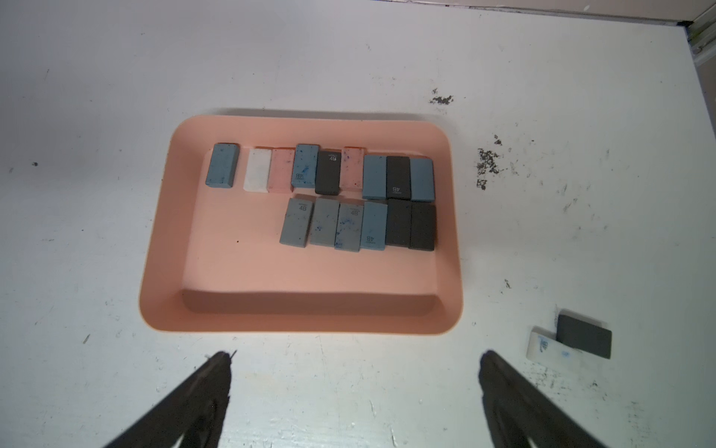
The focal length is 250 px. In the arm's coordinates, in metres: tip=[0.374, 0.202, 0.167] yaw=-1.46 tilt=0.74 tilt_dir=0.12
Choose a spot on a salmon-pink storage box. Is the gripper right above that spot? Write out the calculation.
Salmon-pink storage box: at (225, 280)
Going straight down, the gripper lands at: (358, 327)
Offset right in the image ≈ -0.133 m
Offset up in the image ≈ 0.038 m
Image right, in the arm's axes = (cos(yaw), sin(yaw)) = (cos(-1.46), sin(-1.46)) = (0.111, -0.994)
Image up, in the arm's axes = (-sin(yaw), cos(yaw)) = (0.994, 0.111)
Move = offset right × image right + offset up × image up = -0.133 × (0.111, -0.994) + 0.038 × (0.994, 0.111) = (0.023, 0.136) m
Goal = tip + move = (0.374, 0.202) + (0.023, 0.136) = (0.397, 0.338) m
Length of the move = √(0.023² + 0.136²) = 0.138 m
Lined up (within 0.02 m)? 0.138 ≥ 0.02, so no
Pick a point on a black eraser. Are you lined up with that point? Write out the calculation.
Black eraser: at (580, 335)
Going straight down, the gripper lands at: (358, 327)
Offset right in the image ≈ 0.212 m
Offset up in the image ≈ -0.006 m
Image right, in the arm's axes = (cos(yaw), sin(yaw)) = (cos(-1.46), sin(-1.46)) = (0.111, -0.994)
Image up, in the arm's axes = (-sin(yaw), cos(yaw)) = (0.994, 0.111)
Move = offset right × image right + offset up × image up = 0.212 × (0.111, -0.994) + (-0.006) × (0.994, 0.111) = (0.018, -0.211) m
Goal = tip + move = (0.374, 0.202) + (0.018, -0.211) = (0.392, -0.009) m
Length of the move = √(0.018² + (-0.211)²) = 0.212 m
Lined up (within 0.02 m)? 0.212 ≥ 0.02, so no
